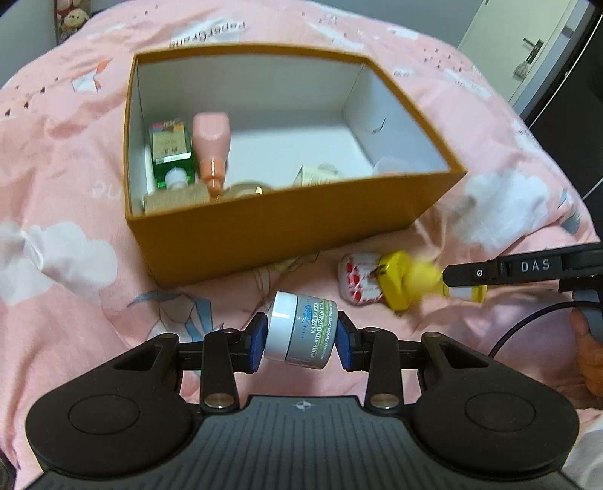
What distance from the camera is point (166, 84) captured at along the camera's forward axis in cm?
24.6

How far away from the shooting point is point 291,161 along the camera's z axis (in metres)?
0.333

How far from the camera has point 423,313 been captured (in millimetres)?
277

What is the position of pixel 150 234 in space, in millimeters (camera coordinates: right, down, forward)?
(-88, -10, 146)

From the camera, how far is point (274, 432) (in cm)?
5.0

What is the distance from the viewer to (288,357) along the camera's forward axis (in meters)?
0.130

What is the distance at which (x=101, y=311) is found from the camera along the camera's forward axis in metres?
0.170

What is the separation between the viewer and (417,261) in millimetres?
278

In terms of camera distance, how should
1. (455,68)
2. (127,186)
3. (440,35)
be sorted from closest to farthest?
(127,186) < (455,68) < (440,35)

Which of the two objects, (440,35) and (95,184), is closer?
(95,184)

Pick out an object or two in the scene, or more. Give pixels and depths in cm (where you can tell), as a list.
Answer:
- pink bottle (211,147): 26.6 cm
- orange box (286,226): 20.7 cm
- door (528,49)
- pink bedspread (75,189): 19.4 cm
- grey cream jar (302,332): 12.8 cm
- green bottle (172,155): 25.4 cm

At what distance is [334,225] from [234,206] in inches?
4.16

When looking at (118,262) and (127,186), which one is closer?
(127,186)

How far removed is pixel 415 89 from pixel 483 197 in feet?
0.737

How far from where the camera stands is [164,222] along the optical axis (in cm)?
14.2

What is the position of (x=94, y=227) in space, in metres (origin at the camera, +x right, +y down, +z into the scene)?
(-0.172, -0.020, 0.185)

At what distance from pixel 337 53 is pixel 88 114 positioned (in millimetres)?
333

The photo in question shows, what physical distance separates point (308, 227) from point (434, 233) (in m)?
0.180
